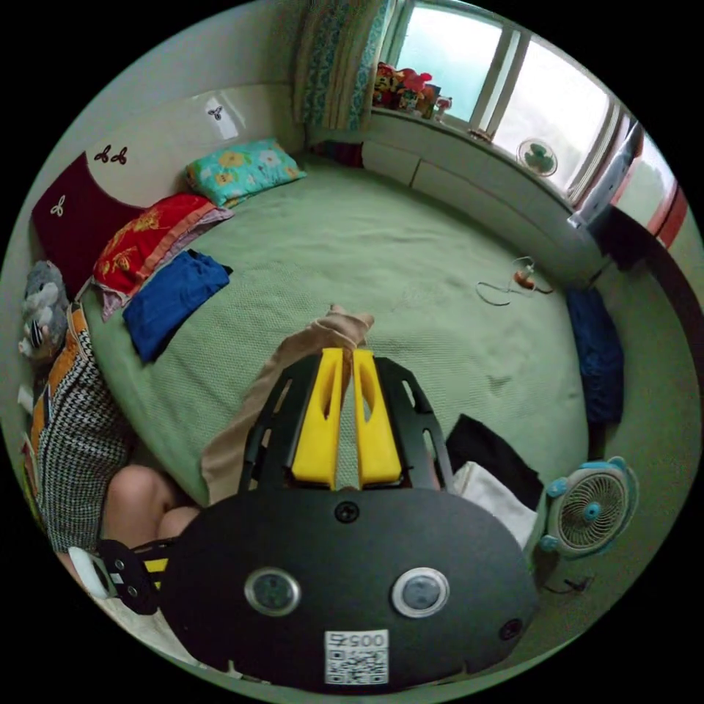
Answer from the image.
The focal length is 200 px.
### Between point (441,191) and point (474,455), what's closest to the camera?
point (474,455)

### Farther one, point (305,214) or point (476,236)?
point (476,236)

### Straight-line distance, point (476,236) to point (474,455)? Measure in cm.
107.0 cm

### How far does point (441,191) sit from point (305,214)? Measure in cm.
89.7 cm

### Does the camera see point (390,224) at a greater distance than point (442,314)?
yes

